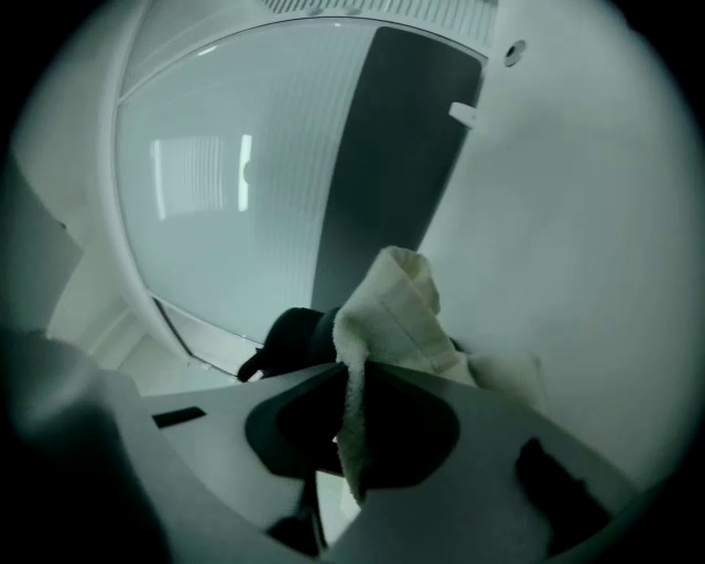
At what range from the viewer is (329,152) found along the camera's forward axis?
316 mm

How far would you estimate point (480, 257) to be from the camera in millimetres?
184

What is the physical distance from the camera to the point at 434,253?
31.1 centimetres

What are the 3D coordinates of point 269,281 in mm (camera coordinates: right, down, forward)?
(-302, 1, 552)

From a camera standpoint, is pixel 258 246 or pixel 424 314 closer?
pixel 424 314

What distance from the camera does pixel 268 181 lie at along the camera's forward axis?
365 mm

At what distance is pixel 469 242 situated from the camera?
21.2cm

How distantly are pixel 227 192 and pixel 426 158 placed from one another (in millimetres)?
535

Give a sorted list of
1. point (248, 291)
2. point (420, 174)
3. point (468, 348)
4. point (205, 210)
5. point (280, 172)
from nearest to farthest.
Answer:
point (468, 348) < point (420, 174) < point (280, 172) < point (205, 210) < point (248, 291)

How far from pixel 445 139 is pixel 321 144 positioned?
0.869 feet

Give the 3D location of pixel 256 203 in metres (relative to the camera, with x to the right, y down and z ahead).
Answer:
(-0.276, -0.220, 0.403)

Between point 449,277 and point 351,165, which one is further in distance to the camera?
point 351,165

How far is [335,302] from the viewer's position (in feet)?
1.661

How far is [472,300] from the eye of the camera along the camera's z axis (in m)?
0.182

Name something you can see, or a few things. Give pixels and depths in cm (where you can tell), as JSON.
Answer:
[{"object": "cream terry cloth", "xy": [391, 313], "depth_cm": 11.8}, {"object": "black rounded kettle", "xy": [290, 337]}]

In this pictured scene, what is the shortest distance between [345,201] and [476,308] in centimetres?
31.9

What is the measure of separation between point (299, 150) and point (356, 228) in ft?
0.763

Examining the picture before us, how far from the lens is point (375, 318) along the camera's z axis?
117 millimetres
